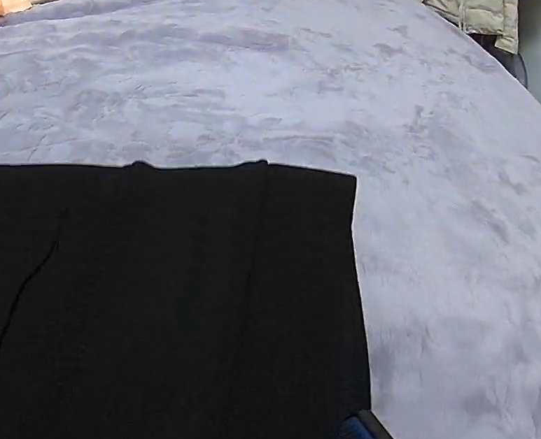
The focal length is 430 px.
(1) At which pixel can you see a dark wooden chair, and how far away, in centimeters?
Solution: Can't see any dark wooden chair
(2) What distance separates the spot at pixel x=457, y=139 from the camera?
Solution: 37.8cm
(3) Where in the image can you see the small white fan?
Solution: Not in view
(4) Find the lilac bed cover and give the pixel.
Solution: x=482, y=270
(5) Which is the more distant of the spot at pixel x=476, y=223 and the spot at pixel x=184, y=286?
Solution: The spot at pixel x=476, y=223
